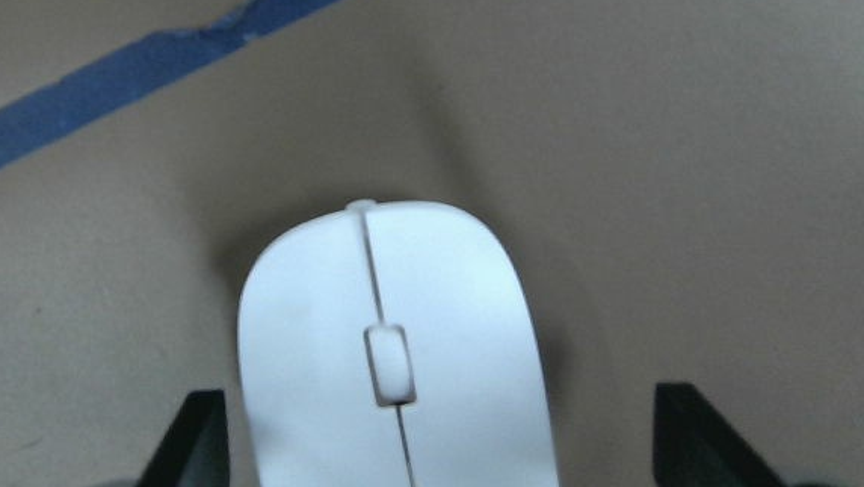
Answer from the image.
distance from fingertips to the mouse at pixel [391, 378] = 3.6 centimetres
